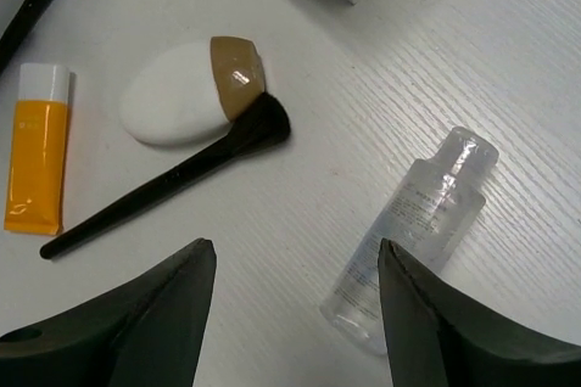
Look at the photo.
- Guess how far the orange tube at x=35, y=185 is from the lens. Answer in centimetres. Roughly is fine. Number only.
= 32
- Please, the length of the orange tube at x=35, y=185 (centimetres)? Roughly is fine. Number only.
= 12
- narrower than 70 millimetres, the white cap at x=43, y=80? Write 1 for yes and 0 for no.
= 1
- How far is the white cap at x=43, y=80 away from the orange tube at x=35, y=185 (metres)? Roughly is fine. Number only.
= 0.07
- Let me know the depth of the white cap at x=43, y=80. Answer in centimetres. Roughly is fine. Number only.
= 32
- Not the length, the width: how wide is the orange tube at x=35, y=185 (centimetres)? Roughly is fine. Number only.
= 3
